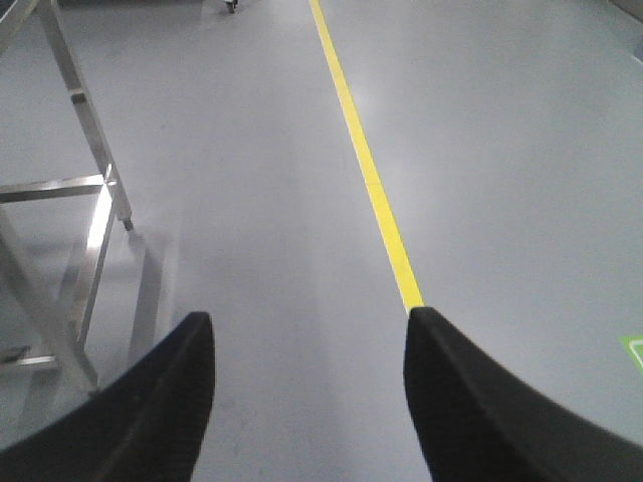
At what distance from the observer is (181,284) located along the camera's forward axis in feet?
4.58

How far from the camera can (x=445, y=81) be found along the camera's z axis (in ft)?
7.27

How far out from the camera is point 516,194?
164.8 centimetres

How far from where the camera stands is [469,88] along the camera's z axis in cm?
216.4

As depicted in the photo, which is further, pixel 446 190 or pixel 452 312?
pixel 446 190

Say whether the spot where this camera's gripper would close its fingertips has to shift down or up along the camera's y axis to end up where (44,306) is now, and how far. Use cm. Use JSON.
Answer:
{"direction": "down", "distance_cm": 12.8}

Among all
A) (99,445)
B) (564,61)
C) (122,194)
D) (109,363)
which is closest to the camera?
(99,445)

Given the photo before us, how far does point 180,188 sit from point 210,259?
0.37 meters

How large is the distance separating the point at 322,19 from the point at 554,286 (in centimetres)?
199.5

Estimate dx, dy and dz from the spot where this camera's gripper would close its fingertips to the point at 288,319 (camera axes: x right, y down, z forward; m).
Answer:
(-0.054, 0.241, 1.182)

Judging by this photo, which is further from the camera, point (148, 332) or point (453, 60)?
point (453, 60)

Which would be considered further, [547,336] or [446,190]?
[446,190]

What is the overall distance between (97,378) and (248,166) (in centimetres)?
87.8

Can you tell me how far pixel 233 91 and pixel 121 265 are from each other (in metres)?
1.03

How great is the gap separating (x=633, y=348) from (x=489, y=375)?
1398 mm

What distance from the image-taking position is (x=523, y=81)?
219.2cm

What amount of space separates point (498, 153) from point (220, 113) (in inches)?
43.64

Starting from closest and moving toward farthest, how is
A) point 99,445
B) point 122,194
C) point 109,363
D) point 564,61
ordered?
point 99,445 → point 109,363 → point 122,194 → point 564,61

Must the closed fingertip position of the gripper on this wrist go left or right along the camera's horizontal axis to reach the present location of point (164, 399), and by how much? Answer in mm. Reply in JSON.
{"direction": "left", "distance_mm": 24}

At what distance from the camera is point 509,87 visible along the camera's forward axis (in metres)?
2.16

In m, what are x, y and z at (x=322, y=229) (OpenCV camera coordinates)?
(0.040, 0.038, 1.546)

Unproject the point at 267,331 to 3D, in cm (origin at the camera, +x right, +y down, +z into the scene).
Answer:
(-10.8, 29.7, 127.7)

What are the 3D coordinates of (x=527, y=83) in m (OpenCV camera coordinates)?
(0.961, -0.588, 2.183)

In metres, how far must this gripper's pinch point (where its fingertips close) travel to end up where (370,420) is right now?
1.08

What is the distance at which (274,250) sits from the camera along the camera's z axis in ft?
4.87

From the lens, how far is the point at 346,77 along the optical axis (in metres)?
2.26

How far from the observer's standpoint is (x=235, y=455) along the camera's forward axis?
105.5 cm
